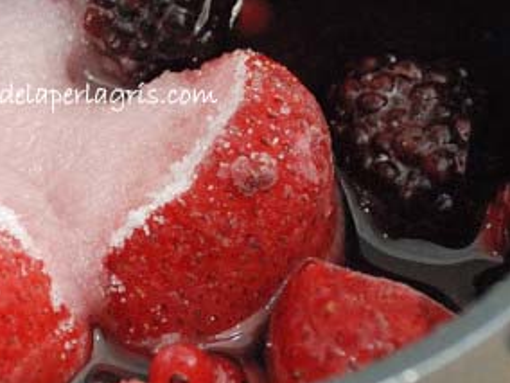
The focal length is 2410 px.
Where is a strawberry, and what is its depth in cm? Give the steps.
Pixel: (227, 214)
Edges: (140, 347), (306, 92)
Span in the image = √((306 − 140)² + (347 − 92)²) = 304 px
Actual span ≈ 3.7 cm
Distance from the camera = focal length × actual span / span in the image = 2410 × 3.7 / 304 = 29.3 cm
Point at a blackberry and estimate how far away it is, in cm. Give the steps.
Pixel: (408, 144)
Edges: (381, 56), (440, 241)
Span in the image = √((440 − 381)² + (241 − 56)²) = 194 px
Actual span ≈ 2.5 cm
Distance from the camera = focal length × actual span / span in the image = 2410 × 2.5 / 194 = 31.1 cm
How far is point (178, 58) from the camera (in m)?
0.322
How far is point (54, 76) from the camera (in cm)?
32.2
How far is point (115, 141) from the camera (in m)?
0.306
